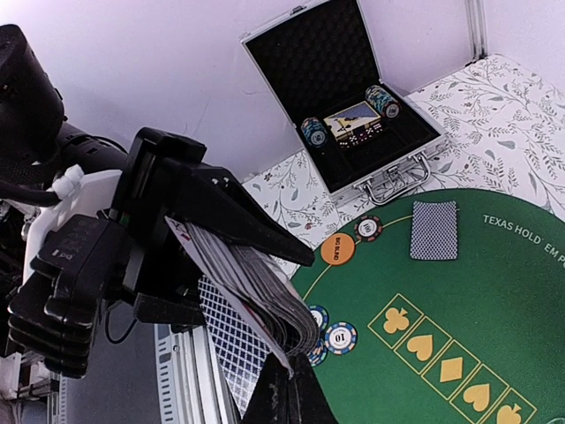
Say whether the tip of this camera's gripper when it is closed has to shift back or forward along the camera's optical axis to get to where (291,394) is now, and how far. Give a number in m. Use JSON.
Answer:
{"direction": "back", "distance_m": 0.021}

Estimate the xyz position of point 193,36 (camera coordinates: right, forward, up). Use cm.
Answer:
(-15.1, 43.1, 29.1)

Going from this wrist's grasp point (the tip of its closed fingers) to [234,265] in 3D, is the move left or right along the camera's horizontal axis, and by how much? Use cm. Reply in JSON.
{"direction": "left", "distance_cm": 2.1}

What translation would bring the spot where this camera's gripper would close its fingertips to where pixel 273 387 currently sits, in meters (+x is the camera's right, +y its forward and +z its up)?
(-0.004, -0.023, 0.005)

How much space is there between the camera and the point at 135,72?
0.45 metres

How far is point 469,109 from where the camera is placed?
0.45 m

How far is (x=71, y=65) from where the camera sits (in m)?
0.40

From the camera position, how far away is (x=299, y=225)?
471 mm

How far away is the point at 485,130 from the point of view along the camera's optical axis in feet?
1.33

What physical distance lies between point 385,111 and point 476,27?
1.089 ft

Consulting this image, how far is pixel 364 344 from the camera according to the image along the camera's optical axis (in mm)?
323

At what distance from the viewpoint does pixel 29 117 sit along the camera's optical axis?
0.10 meters

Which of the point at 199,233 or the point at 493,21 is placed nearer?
the point at 199,233

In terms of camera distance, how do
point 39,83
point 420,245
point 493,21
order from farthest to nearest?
point 493,21, point 420,245, point 39,83

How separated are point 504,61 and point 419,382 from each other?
0.63 metres

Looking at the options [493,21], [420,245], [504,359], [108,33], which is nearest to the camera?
[504,359]

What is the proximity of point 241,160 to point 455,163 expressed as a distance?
0.42 m

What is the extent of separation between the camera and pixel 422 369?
0.907 feet

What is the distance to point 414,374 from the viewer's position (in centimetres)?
27.7

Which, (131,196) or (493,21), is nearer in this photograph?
(131,196)

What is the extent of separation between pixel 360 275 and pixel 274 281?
0.29m

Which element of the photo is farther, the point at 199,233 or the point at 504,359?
the point at 504,359

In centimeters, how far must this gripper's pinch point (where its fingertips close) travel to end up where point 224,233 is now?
6.5

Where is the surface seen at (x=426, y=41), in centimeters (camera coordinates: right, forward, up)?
(30.1, 51.7, 35.5)

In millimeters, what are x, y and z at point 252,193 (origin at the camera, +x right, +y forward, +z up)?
(-58, 564, 31)

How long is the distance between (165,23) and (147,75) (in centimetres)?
9.9

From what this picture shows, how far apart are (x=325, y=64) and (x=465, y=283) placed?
0.42 meters
